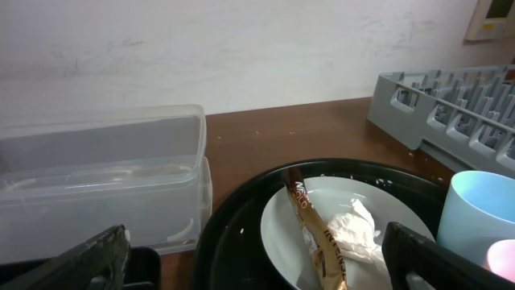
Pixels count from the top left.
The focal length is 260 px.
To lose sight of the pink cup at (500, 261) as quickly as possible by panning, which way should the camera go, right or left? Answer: left
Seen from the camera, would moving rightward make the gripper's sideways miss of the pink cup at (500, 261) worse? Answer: no
